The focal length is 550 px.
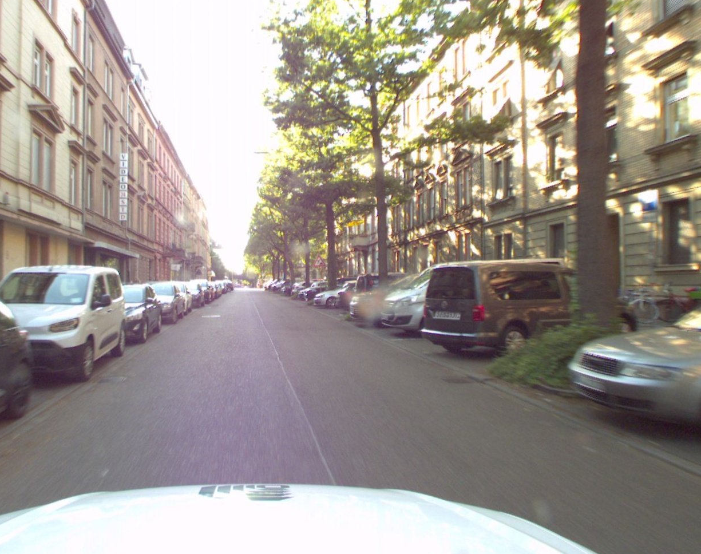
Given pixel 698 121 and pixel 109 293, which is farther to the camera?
pixel 698 121

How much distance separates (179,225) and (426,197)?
34861 mm

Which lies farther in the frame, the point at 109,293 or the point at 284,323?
the point at 284,323

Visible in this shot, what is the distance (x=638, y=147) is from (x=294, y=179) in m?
15.7

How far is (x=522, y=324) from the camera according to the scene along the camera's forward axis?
1162cm

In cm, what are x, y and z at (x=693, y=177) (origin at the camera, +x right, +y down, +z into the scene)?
(885, -265, 1718)

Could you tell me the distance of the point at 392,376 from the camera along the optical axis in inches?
361

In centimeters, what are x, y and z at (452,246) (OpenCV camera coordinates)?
(538, -175, 3387)

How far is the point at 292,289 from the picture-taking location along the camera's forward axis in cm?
5494

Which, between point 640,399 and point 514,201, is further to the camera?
point 514,201

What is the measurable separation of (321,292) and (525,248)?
1030 centimetres

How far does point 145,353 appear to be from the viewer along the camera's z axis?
11.0m

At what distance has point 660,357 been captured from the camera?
6.07 m

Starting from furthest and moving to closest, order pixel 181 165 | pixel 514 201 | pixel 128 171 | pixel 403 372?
pixel 181 165 → pixel 128 171 → pixel 514 201 → pixel 403 372

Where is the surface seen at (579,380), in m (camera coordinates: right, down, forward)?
(2.37, 1.11, 6.70)

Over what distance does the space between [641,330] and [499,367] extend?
2.48m

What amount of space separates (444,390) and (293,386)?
6.94 ft

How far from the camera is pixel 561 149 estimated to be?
23498 millimetres

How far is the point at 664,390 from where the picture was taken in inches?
233

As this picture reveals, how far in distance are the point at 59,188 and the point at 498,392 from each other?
1984 centimetres

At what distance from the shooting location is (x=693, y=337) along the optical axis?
253 inches

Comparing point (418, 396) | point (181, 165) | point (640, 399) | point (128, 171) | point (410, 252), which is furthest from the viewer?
point (181, 165)

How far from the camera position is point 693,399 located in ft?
19.3
